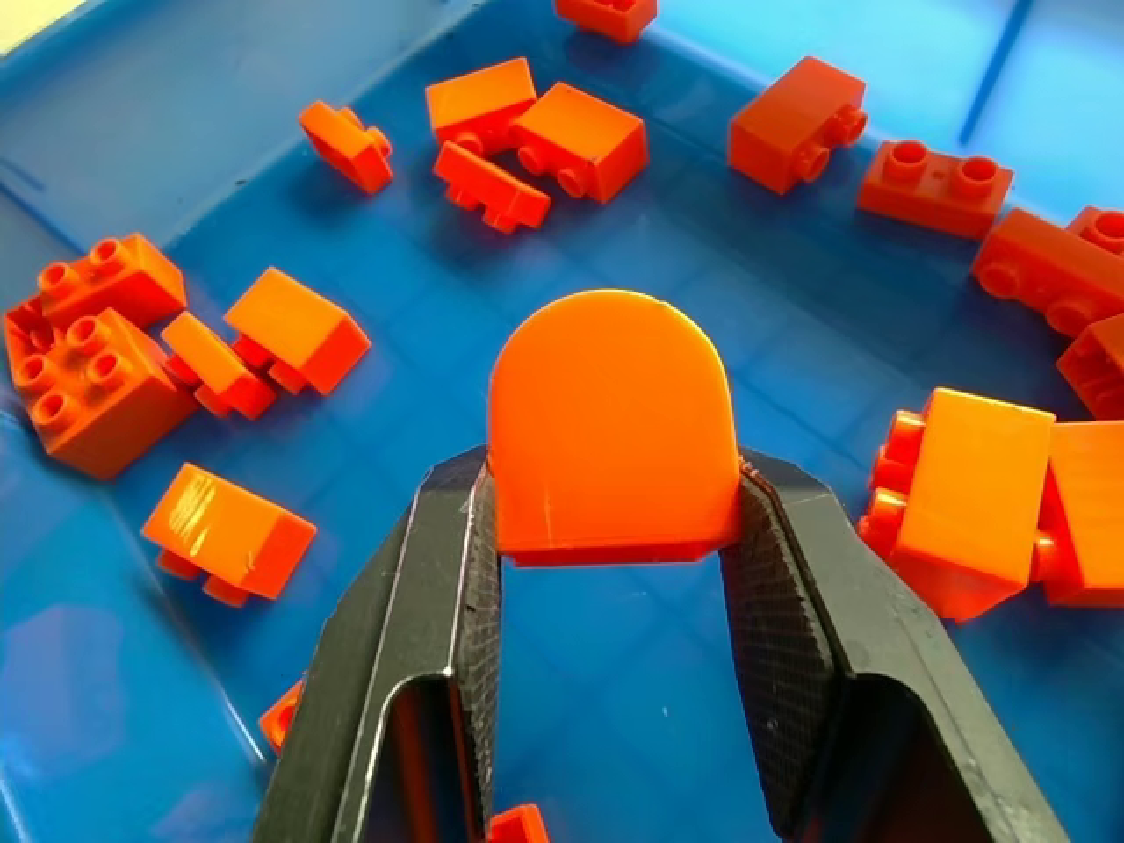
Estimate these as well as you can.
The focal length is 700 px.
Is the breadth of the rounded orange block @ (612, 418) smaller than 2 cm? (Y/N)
N.
